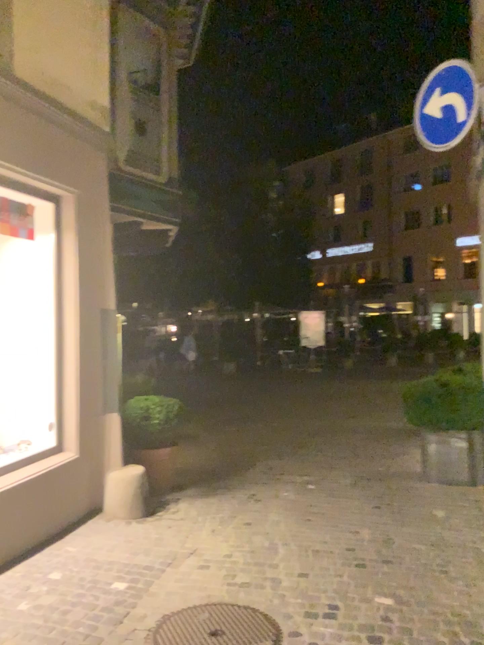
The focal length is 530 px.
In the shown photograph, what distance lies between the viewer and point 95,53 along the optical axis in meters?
4.73

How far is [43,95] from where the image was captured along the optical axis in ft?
13.2

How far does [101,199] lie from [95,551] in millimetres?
2944

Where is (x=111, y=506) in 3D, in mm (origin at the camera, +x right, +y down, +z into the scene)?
(-1144, 1681, 4672)

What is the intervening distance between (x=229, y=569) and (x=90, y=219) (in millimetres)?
3084

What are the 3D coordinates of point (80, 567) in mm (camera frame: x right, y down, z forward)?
(-1119, 1757, 3709)

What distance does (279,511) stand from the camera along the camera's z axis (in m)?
4.79

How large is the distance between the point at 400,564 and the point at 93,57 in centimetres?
478

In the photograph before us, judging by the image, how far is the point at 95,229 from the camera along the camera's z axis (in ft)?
15.7

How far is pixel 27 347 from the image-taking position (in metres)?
4.73

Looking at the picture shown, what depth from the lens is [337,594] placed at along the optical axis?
327 centimetres

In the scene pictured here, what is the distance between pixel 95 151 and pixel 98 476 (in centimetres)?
293

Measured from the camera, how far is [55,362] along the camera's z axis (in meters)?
4.70

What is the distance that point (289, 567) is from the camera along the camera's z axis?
370 centimetres

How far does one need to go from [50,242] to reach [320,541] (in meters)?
3.37

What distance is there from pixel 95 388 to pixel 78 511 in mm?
1063

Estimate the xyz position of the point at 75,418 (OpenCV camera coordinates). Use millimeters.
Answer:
(-1452, 903, 4664)

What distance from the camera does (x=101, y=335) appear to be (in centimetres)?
493
